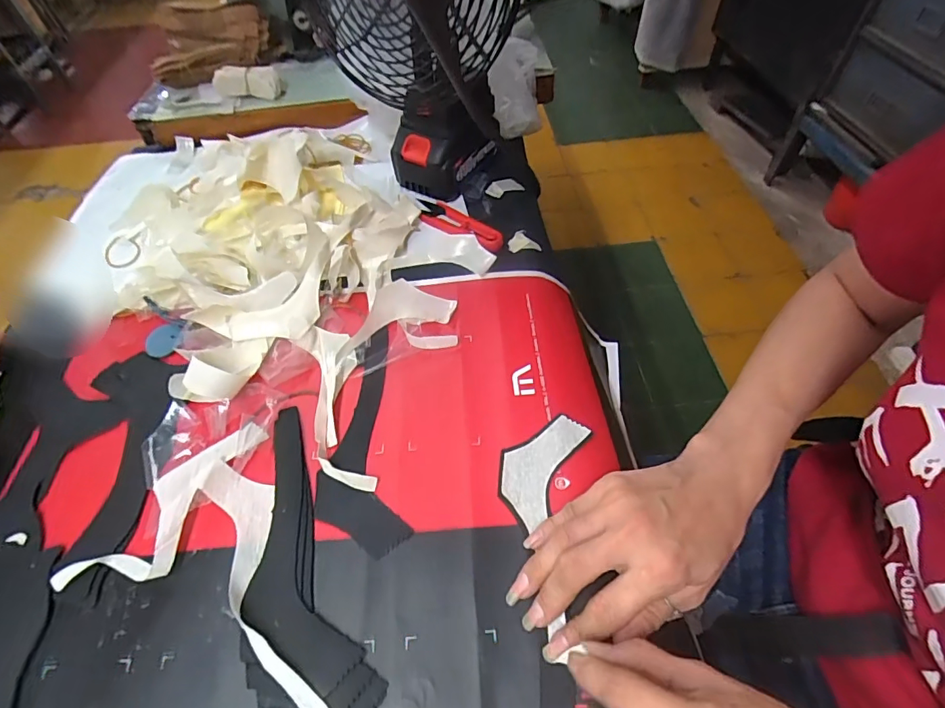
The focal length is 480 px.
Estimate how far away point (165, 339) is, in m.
0.42
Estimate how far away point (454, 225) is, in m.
0.48
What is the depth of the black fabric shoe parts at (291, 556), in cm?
30.5
